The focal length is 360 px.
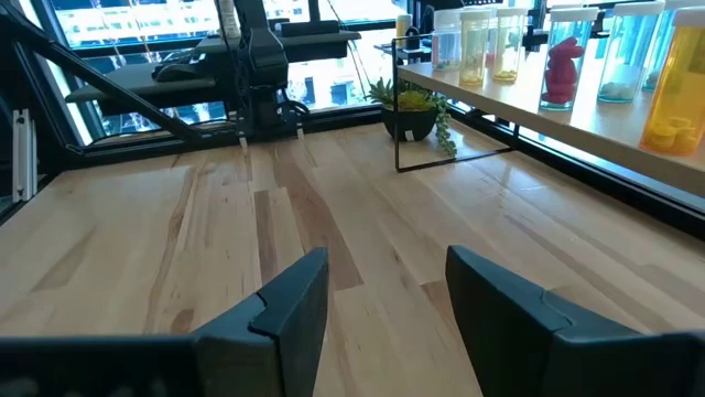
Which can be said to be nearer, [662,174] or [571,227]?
[662,174]

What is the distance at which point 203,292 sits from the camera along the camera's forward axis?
0.319 metres

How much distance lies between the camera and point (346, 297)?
30.4cm

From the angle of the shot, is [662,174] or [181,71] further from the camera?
[181,71]

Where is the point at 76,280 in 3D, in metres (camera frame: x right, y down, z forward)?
(-0.276, 0.079, 0.344)

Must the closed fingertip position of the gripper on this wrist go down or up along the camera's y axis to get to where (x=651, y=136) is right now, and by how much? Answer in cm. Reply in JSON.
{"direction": "up", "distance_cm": 4.9}

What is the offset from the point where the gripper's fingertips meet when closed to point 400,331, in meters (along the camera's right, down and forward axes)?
(0.020, 0.081, 0.160)

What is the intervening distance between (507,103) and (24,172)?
2.183 feet

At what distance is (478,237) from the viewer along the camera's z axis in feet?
1.211

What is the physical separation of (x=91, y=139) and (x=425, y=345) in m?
0.728

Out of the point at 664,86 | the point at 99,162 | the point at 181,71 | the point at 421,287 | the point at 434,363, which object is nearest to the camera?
the point at 664,86

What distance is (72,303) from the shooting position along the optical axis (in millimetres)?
315

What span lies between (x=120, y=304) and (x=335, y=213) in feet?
0.750

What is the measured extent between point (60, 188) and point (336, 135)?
45.2 centimetres

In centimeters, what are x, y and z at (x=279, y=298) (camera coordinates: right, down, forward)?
(-1.6, 2.0, 7.1)

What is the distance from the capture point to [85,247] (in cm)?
39.4

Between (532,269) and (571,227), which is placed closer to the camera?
(532,269)

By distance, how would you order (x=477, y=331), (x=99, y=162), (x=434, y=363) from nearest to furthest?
(x=477, y=331) < (x=434, y=363) < (x=99, y=162)

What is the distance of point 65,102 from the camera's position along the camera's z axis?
0.601 metres

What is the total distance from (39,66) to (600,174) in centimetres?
82.4

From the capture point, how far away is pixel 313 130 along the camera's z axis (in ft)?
2.332

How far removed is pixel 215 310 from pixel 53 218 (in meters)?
0.326

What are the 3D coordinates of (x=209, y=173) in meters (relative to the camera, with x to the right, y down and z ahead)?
(-0.235, -0.039, 0.557)

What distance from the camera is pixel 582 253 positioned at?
0.338 metres

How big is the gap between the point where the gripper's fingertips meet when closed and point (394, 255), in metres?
0.246

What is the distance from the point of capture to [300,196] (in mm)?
472

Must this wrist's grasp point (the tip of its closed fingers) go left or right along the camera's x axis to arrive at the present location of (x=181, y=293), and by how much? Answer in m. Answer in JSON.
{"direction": "left", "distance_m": 0.171}
